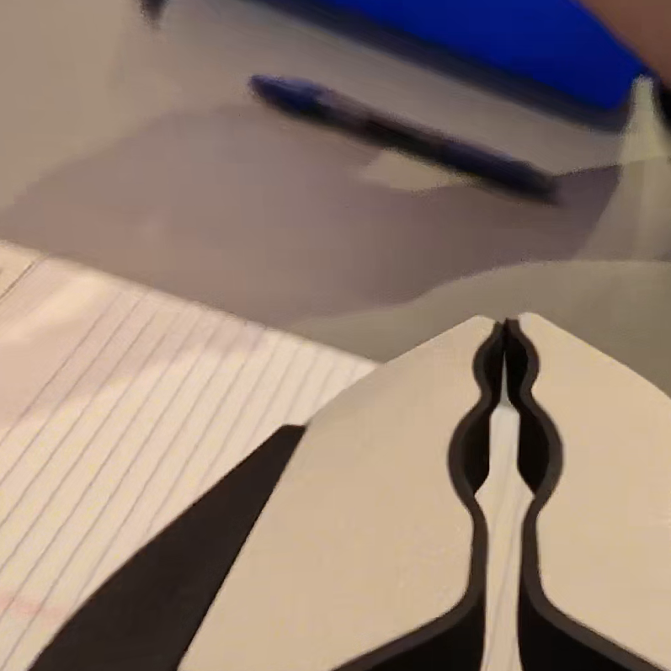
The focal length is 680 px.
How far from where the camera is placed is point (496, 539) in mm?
199

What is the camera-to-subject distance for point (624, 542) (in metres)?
0.072

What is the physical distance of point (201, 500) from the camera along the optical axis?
8.9cm

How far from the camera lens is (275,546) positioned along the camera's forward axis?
3.16 inches

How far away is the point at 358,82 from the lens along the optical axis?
1.110 ft

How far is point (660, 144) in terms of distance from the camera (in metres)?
0.338

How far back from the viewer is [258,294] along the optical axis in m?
0.252
